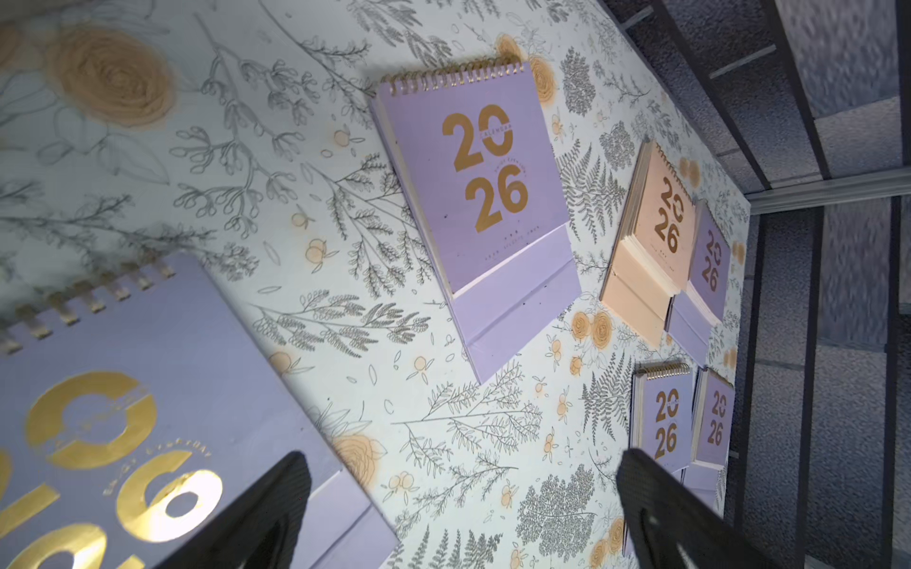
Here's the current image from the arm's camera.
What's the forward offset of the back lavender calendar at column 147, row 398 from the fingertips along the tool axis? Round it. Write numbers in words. five centimetres
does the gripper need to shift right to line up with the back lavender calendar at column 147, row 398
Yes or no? no
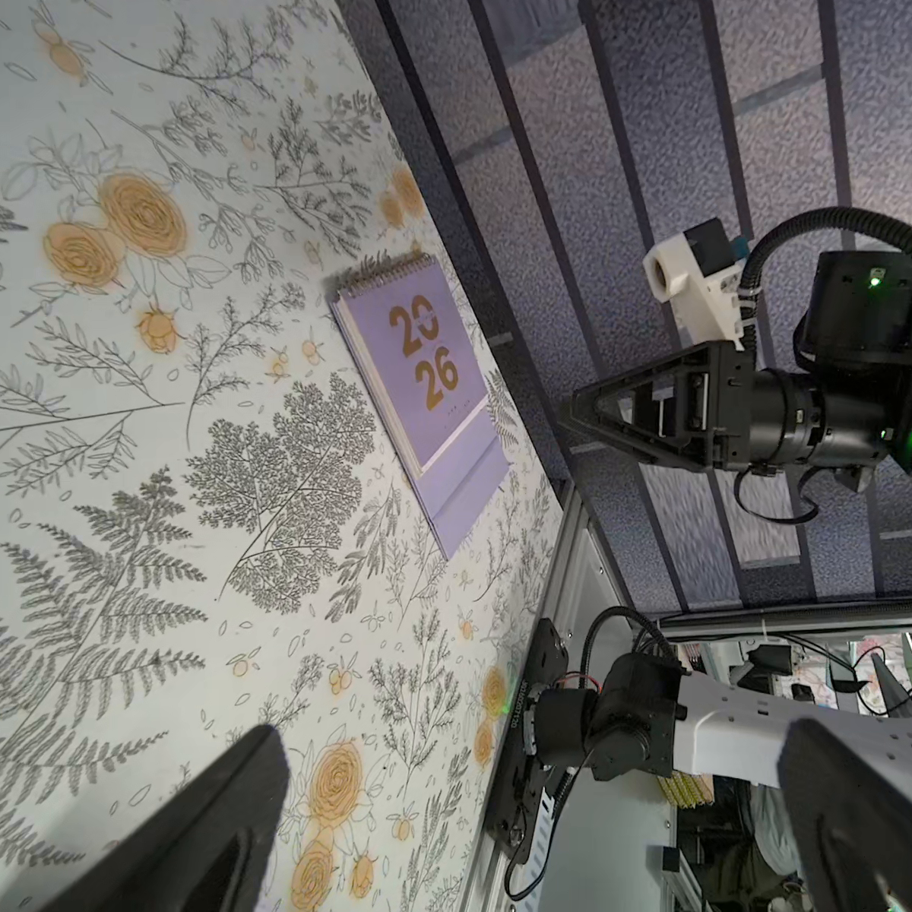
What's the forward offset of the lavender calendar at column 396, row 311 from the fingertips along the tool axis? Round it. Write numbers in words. thirty-five centimetres
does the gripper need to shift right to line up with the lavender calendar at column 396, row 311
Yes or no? no
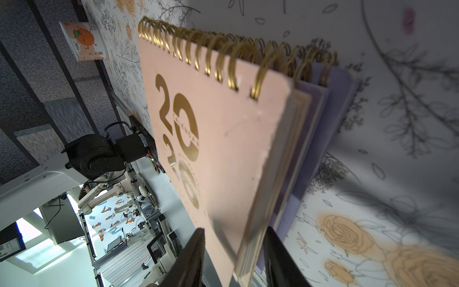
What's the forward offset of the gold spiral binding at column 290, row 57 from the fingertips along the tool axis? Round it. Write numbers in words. four centimetres
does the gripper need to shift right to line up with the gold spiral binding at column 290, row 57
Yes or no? yes
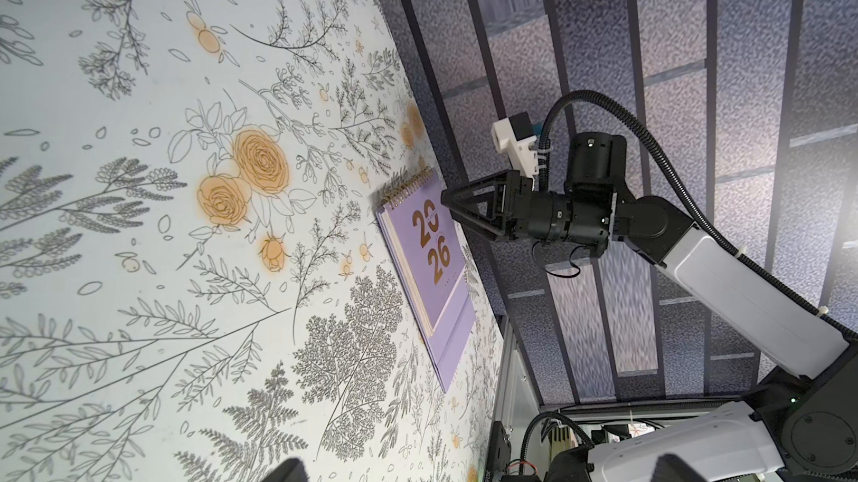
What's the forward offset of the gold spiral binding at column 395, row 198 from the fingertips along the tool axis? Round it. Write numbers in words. twenty-eight centimetres
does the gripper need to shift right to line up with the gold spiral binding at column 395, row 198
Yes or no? no
